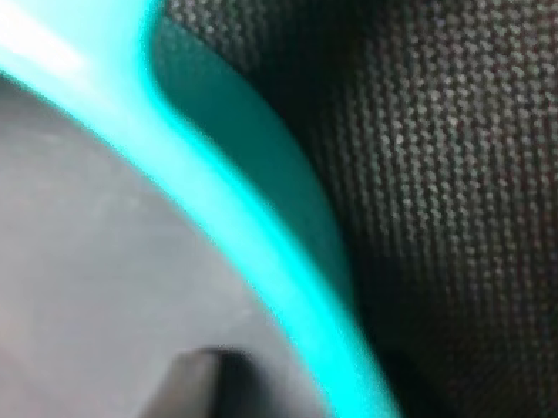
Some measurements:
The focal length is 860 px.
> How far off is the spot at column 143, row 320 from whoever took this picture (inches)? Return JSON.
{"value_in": 4.9}
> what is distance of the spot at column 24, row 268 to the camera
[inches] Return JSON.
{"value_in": 4.9}
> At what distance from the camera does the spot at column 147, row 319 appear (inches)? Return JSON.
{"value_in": 4.9}
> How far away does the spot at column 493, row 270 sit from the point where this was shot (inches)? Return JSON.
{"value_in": 4.8}
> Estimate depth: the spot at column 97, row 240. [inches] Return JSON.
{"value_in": 4.8}
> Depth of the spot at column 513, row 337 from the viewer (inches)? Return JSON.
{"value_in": 4.9}
